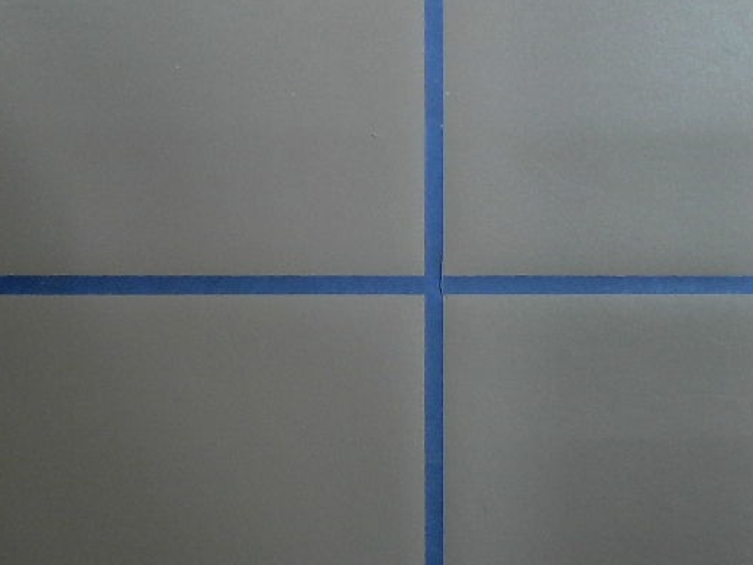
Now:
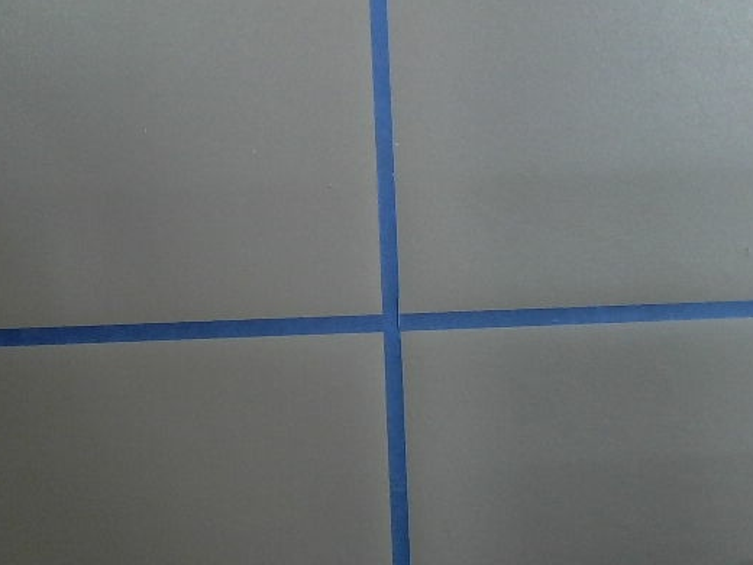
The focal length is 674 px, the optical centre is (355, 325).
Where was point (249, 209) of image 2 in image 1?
[286, 157]
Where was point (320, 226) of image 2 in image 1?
[362, 178]
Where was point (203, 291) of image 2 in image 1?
[234, 244]
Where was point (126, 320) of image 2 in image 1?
[151, 272]
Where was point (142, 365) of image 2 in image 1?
[167, 320]
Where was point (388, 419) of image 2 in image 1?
[426, 387]
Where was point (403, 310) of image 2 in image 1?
[446, 272]
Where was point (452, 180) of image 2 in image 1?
[505, 134]
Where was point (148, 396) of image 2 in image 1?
[172, 353]
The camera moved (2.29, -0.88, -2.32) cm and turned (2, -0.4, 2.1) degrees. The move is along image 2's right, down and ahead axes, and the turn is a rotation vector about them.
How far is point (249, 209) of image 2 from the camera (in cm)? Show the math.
Match in image 1: (286, 157)
Lens distortion: small
Without the rotation = (286, 157) rotated by (-2, 0.4, -2.1) degrees = (286, 184)
Disparity in x = 286 - 249 = 37 px
Pixels from centre = 286 - 355 = -69 px
Depth = (focal length · move right - pixels from centre · move ahead) / disparity = (674 · 2.29 - (-69) · (-2.32)) / 37 = (1543.46 - 160.08) / 37 = 1383.38 / 37 = 37.4 cm
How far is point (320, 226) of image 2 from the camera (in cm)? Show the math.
Match in image 1: (362, 178)
Lens distortion: small
Without the rotation = (362, 178) rotated by (-2, 0.4, -2.1) degrees = (362, 202)
Disparity in x = 362 - 320 = 42 px
Pixels from centre = 362 - 355 = 7 px
Depth = (focal length · move right - pixels from centre · move ahead) / disparity = (674 · 2.29 - 7 · (-2.32)) / 42 = (1543.46 - (-16.24)) / 42 = 1559.7 / 42 = 37.1 cm
